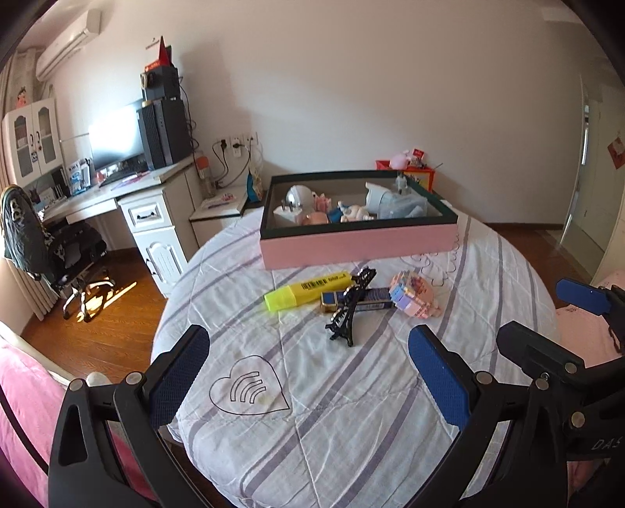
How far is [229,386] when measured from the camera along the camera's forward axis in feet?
0.592

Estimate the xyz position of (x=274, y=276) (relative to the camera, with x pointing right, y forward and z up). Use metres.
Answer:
(-0.042, 0.307, -0.024)

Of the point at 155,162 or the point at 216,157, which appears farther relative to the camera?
the point at 216,157

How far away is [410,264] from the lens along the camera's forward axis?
1.002 feet

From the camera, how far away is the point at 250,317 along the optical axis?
248 mm

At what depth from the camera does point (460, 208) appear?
162.3 cm

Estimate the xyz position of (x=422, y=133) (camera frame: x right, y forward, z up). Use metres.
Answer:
(0.770, 1.310, 0.822)

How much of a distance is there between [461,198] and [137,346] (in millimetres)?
2407

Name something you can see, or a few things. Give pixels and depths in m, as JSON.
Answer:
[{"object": "striped quilt", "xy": [352, 410], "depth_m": 0.158}, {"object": "yellow highlighter", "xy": [309, 291], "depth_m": 0.261}, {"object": "dark blue flat case", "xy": [361, 302], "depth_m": 0.245}, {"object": "pink box", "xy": [359, 244], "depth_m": 0.308}, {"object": "pink brick model", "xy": [416, 295], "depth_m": 0.222}]

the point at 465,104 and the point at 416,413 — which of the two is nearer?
the point at 416,413

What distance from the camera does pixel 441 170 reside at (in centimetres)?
145.6

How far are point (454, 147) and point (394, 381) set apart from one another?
5.789ft

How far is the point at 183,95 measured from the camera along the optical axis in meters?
1.099

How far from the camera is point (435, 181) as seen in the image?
1.504 m

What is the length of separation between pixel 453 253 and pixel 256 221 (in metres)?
0.343

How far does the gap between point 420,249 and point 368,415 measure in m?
0.243

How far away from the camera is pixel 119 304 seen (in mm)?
1259

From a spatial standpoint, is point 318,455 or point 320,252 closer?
point 318,455
